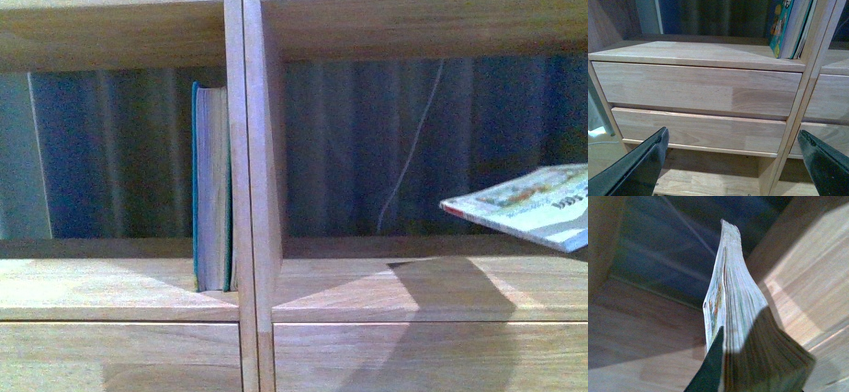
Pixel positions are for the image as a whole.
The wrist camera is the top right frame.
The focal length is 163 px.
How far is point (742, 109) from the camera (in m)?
0.462
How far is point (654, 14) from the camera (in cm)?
74.0
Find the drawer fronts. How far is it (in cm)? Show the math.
Location: (697, 87)
Edge pixels: (600, 85), (794, 96)
Size in the image = √((794 − 600)² + (96 − 85)²) = 194 px
Actual size ≈ 54.5 cm
Distance from the camera = focal length × actual size / size in the image = 163 × 54.5 / 194 = 45.8 cm
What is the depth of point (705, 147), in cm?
56.5
